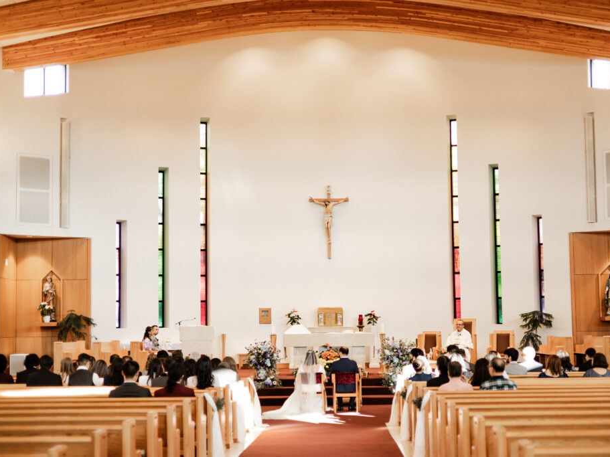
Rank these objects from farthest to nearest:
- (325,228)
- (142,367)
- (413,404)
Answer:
(325,228)
(142,367)
(413,404)

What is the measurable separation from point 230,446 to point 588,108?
10.4 meters

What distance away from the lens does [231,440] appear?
7.75 metres

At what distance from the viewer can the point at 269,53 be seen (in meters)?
15.9

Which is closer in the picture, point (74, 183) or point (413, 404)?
point (413, 404)

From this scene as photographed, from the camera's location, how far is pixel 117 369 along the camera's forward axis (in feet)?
25.0

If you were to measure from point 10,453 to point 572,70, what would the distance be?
13.7 m

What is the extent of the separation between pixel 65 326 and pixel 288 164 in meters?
5.53

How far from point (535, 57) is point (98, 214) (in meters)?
9.37

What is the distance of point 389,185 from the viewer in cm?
1580

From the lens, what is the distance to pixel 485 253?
15.3 metres

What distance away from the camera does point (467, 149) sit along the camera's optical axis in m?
15.6

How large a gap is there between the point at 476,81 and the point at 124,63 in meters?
7.27

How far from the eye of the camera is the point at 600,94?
47.2 ft

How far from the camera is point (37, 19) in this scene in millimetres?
12081

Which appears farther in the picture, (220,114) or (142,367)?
(220,114)

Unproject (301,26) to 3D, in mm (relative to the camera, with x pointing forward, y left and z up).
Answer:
(15113, 67, 4080)

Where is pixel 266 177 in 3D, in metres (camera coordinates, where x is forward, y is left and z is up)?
(15.89, 0.81, 1.08)

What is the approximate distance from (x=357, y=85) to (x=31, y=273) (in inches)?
302

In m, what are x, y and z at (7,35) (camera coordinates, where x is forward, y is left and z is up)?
(12.18, 4.81, 3.12)

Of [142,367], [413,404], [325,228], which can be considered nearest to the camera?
[413,404]

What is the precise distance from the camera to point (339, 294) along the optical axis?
15.7m
